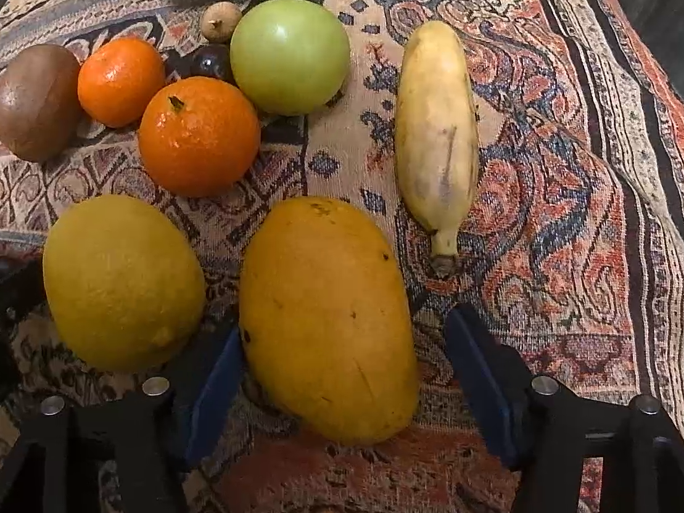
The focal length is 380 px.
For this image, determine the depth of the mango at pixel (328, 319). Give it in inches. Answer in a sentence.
The mango at pixel (328, 319) has a depth from the camera of 3.6 inches.
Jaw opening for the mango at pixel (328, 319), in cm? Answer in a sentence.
In reality, the mango at pixel (328, 319) is 4.7 centimeters wide.
